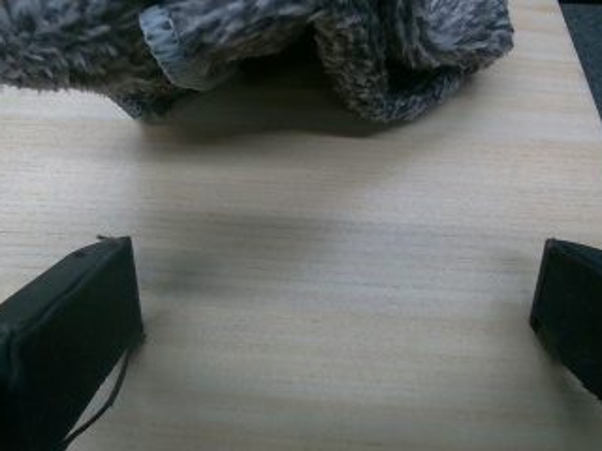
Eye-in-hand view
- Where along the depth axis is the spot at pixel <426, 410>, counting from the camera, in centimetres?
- ~9.1 centimetres.
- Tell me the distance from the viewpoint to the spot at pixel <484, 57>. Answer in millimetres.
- ~112 millimetres.
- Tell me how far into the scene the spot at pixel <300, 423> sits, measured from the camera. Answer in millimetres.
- ~89 millimetres.
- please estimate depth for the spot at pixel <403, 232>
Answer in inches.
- ~4.3 inches.
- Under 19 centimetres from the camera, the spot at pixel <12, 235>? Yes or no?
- Yes.
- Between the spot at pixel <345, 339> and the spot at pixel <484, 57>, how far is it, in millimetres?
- ~84 millimetres.
